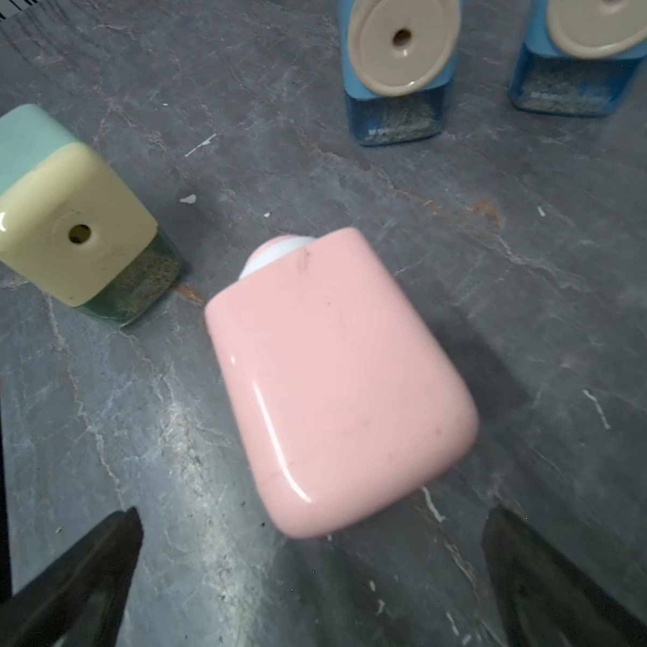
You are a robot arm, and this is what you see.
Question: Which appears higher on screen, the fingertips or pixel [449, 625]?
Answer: the fingertips

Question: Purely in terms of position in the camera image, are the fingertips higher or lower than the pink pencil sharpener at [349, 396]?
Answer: lower

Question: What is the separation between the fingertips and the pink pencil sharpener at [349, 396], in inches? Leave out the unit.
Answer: 1.5

